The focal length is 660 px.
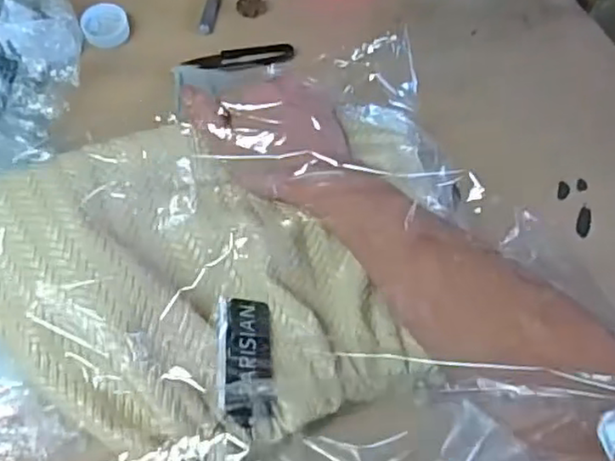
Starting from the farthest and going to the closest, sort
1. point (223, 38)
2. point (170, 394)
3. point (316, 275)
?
point (223, 38)
point (316, 275)
point (170, 394)

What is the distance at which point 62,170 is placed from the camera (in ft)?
1.339

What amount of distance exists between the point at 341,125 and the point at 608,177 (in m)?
0.226

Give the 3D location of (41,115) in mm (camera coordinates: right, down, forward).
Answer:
(-214, -95, 526)

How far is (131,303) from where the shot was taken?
0.380 meters

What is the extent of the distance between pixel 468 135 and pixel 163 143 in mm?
263

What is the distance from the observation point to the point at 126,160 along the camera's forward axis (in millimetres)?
421

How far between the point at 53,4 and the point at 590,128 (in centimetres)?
46.9

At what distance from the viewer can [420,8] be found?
639 millimetres

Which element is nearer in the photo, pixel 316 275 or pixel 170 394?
pixel 170 394

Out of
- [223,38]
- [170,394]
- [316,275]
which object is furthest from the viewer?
[223,38]

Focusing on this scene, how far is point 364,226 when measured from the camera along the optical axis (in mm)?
398

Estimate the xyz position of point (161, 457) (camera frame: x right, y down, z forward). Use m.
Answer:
(-0.069, 0.106, 0.322)

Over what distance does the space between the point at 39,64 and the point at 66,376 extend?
0.281 m

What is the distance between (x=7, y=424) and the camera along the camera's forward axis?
1.359ft

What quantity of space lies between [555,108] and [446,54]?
11.1cm

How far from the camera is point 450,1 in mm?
648

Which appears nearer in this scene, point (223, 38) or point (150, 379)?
point (150, 379)

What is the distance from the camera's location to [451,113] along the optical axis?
1.857ft

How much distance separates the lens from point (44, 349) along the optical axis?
37.8 centimetres

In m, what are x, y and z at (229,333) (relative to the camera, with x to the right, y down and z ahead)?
(-0.046, 0.060, 0.400)

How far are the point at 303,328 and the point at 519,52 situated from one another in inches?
14.48
